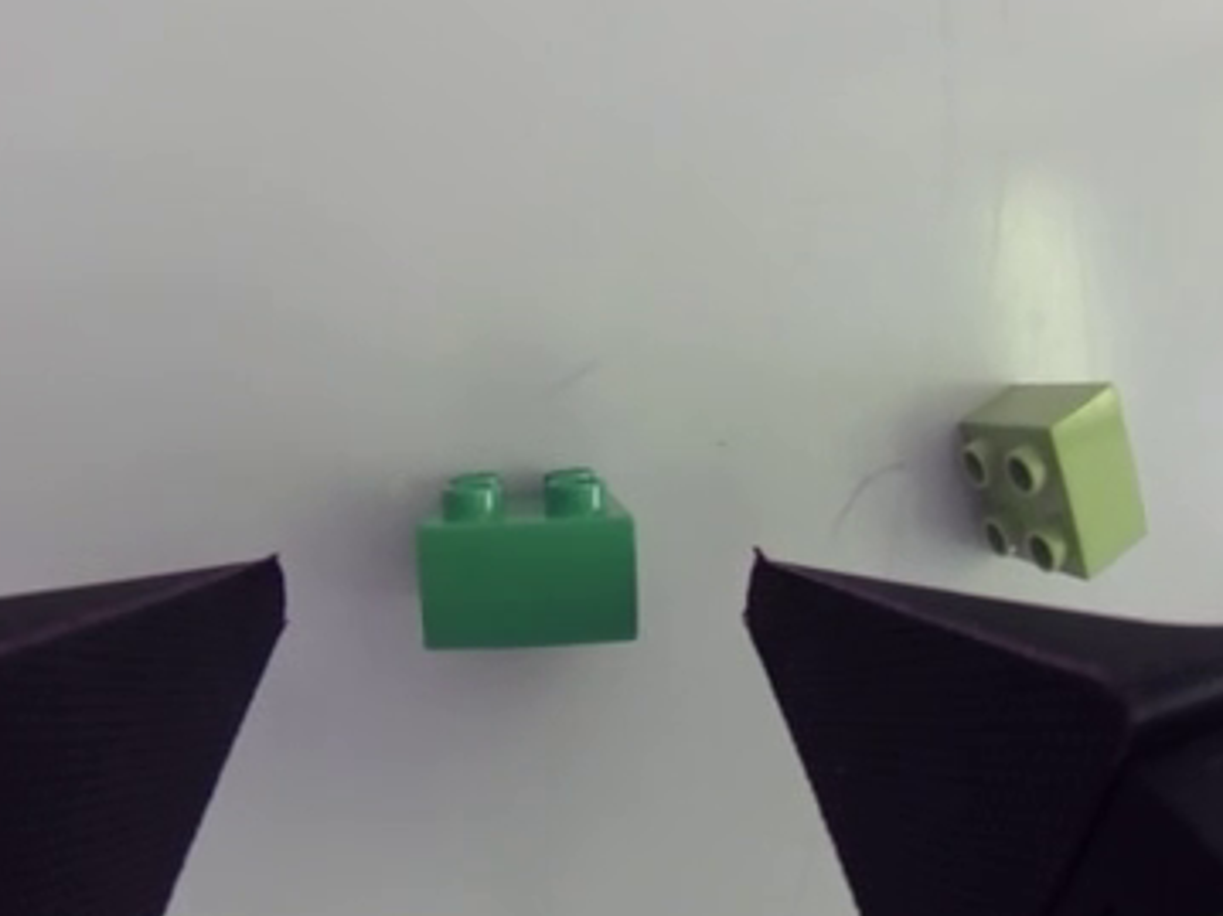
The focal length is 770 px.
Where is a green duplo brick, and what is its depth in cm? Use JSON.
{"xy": [526, 563], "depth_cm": 10.8}
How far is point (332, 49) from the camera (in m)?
0.14
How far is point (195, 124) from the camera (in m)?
0.14
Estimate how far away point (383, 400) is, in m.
0.14
